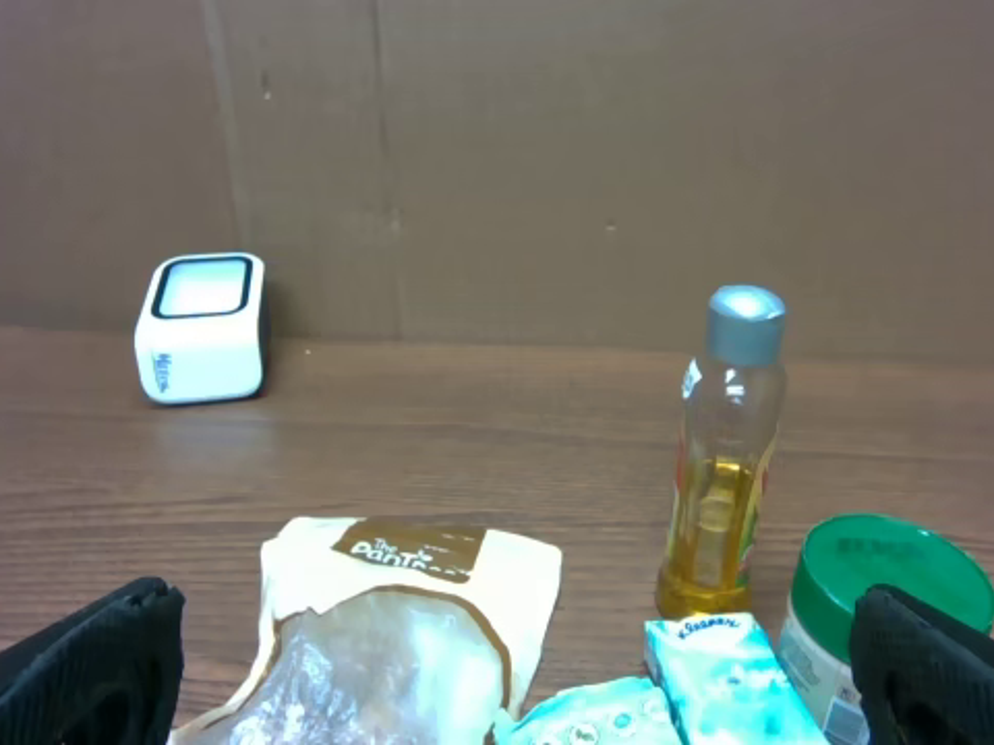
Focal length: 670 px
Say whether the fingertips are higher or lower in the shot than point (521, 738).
Higher.

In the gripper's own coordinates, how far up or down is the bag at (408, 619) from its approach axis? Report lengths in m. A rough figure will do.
Down by 0.15 m.

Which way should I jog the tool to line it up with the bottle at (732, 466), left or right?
Right.

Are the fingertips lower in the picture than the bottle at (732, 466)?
Yes.

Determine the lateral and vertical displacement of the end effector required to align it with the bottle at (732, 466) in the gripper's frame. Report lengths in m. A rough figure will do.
Right by 0.08 m and down by 0.09 m.

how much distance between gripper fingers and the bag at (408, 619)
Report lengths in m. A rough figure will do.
Around 0.21 m.

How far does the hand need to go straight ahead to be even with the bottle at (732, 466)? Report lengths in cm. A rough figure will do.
Around 17 cm.

